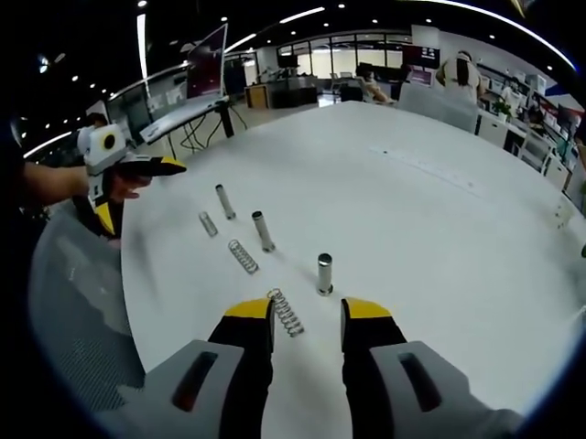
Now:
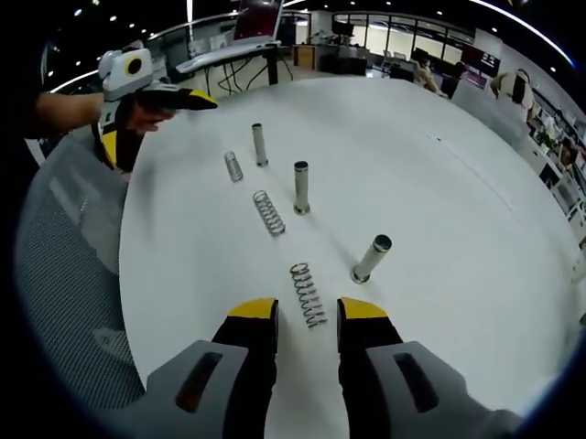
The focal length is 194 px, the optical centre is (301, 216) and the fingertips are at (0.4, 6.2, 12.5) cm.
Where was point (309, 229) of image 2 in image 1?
[277, 262]
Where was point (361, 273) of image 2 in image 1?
[323, 287]
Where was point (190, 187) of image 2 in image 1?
[177, 246]
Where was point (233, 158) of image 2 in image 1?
[207, 217]
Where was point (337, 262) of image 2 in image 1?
[305, 284]
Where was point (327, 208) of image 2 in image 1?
[288, 243]
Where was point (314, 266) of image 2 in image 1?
[286, 290]
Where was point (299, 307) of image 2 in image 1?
[280, 322]
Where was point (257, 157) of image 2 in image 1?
[226, 212]
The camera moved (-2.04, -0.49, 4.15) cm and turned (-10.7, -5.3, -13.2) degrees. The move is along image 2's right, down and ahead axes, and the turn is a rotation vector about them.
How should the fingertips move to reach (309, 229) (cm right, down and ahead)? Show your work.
Match in image 1: (277, 262)
Lens distortion: small
Without the rotation = (277, 262) rotated by (10.7, 5.3, 13.2) degrees = (290, 221)
Shift in x = 290 - 309 = -19 px
Pixels from centre = 290 - 301 = -11 px
Depth = (focal length * move right - pixels from centre * move ahead) / shift = (194 * (-2.04) - (-11) * 4.15) / (-19) = (-395.76 - (-45.65)) / (-19) = -350.11 / (-19) = 18.4 cm
Right of the camera = (x - centre x) * depth / focal length = (309 - 301) * 18.4 / 194 = 0.8 cm
Down from the camera = (y - centre y) * depth / focal length = (229 - 216) * 18.4 / 194 = 1.2 cm
Offset = (right, down, depth) - fingertips = (0.8, 1.2, 18.4) - (0.4, 6.2, 12.5) = (0.4, -5.0, 5.9) cm
Between the fingers? no
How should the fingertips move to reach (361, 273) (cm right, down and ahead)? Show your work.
Match in image 1: (323, 287)
Lens distortion: too large to triangulate
Depth by eye: about 13.6 cm
Right of the camera: about 4.5 cm
Down from the camera: about 4.3 cm
Offset = (right, down, depth) - fingertips = (4.5, 4.3, 13.6) - (0.4, 6.2, 12.5) = (4.1, -1.9, 1.1) cm
Between the fingers? no
